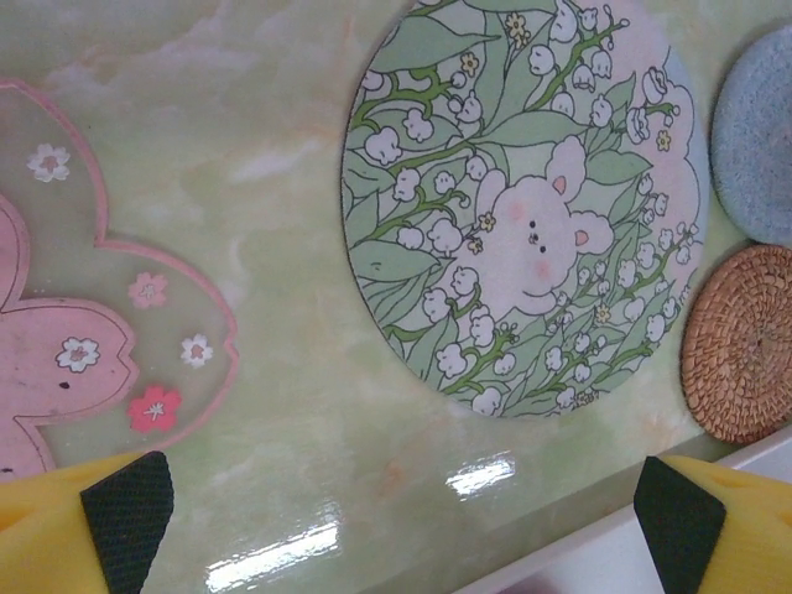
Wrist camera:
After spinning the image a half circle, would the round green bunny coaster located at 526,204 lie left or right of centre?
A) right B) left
B
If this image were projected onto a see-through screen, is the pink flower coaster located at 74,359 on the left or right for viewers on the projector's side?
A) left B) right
A
